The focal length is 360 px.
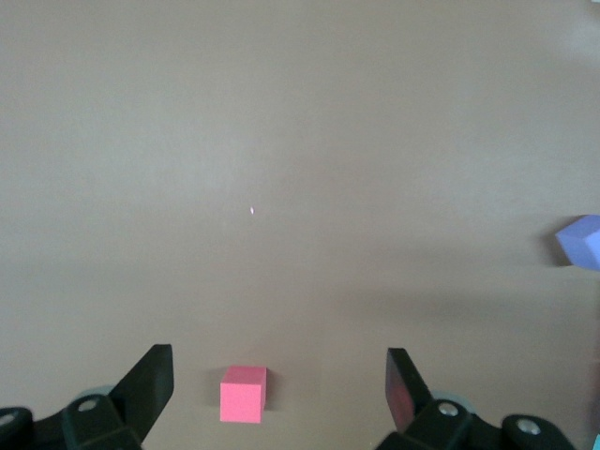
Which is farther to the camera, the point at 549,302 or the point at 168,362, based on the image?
the point at 549,302

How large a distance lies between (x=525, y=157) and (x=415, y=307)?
28.7 cm

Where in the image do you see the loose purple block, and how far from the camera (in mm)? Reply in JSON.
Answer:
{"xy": [581, 240], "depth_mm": 509}

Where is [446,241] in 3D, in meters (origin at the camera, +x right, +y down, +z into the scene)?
(0.224, 0.019, 0.565)

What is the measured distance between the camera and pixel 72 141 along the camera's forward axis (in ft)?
1.829

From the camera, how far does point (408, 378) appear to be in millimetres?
124

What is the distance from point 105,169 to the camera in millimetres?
561

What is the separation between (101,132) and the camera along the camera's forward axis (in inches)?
21.88

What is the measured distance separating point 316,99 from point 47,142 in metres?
0.421

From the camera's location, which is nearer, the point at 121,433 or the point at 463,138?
the point at 121,433

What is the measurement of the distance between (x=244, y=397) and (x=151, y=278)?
0.233m

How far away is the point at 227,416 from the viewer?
1.744 feet

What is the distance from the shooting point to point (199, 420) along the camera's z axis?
0.595m

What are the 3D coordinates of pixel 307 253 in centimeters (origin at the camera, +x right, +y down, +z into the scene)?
(0.6, 3.8, 56.9)

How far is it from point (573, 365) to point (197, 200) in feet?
2.149

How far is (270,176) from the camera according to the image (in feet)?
1.832

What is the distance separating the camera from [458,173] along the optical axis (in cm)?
55.5

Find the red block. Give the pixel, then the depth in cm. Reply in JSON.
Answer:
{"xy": [244, 394], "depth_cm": 52.9}

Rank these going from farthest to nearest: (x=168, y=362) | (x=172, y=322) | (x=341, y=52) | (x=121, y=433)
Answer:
(x=172, y=322) > (x=341, y=52) > (x=168, y=362) > (x=121, y=433)
